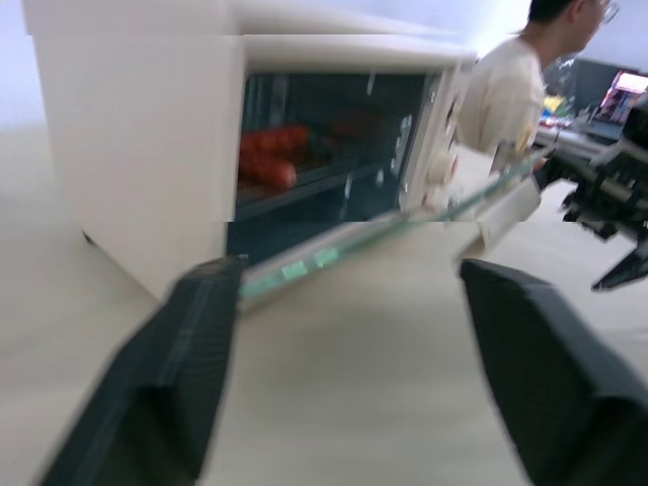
**What's the distance from my viewpoint to the spot at pixel (432, 135) in cm?**
38

**What's the distance from my viewpoint to the spot at pixel (253, 25) in cm?**
16

**What's the distance from my viewpoint to the spot at pixel (238, 25) in cm?**
15

**What's the distance from my viewpoint to the spot at pixel (222, 70) in cm?**
16

**What's the distance from my viewpoint to the spot at pixel (226, 100) in cm?**
16

